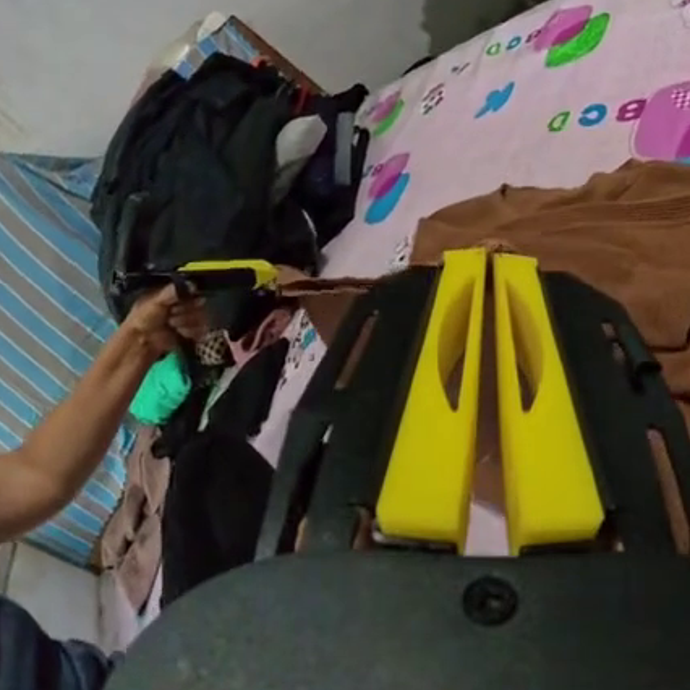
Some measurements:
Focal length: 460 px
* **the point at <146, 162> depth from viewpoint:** 4 feet
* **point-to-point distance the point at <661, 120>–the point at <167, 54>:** 7 feet
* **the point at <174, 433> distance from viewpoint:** 5 feet
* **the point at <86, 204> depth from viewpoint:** 6 feet
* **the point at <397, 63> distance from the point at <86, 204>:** 7 feet
